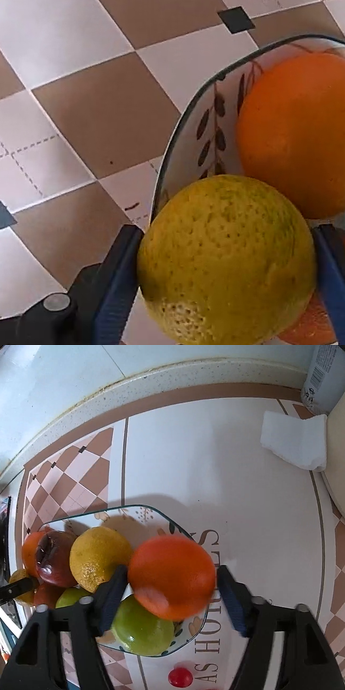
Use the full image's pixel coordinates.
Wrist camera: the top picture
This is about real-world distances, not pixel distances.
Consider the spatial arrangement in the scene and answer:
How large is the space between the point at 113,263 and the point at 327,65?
95 millimetres

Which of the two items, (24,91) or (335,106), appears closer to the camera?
(335,106)

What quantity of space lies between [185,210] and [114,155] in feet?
0.239

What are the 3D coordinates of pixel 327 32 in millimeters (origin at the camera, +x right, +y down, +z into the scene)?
(80, -73, 166)

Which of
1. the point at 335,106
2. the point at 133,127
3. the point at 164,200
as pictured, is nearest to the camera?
the point at 335,106

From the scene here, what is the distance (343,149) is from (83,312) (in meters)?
0.094

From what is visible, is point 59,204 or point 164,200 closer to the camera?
point 164,200

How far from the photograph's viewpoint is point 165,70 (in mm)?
158

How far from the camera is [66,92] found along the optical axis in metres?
0.153

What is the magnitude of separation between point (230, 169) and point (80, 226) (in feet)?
0.241

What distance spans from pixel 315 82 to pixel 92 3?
0.340ft

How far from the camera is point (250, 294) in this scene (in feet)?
0.287

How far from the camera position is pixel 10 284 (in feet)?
0.531

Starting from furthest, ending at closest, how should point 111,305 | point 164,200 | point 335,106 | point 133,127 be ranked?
1. point 133,127
2. point 164,200
3. point 335,106
4. point 111,305

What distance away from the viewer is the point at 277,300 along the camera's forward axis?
0.293ft

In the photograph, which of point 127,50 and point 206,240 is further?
point 127,50

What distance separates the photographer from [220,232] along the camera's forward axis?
0.298 feet

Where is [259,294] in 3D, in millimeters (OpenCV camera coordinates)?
(22, 32, 88)

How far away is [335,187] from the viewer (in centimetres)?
11.7

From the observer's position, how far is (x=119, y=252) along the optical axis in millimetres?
99

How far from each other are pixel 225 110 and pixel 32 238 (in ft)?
0.349

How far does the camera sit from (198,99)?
132 millimetres

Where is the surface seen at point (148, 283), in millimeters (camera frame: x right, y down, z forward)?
(-7, 31, 98)
